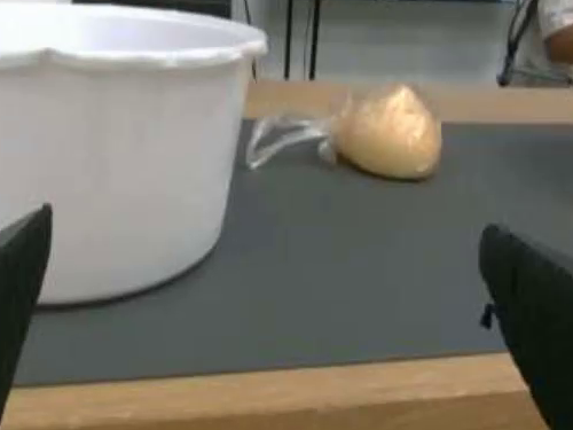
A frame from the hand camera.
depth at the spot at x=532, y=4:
89.2 in
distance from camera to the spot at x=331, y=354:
10.2 in
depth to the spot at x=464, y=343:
11.0 in
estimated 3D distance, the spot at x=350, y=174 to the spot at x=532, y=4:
81.9 in
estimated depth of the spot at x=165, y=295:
11.1 in
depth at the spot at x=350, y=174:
18.6 in
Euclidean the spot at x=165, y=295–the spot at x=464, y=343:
5.9 in
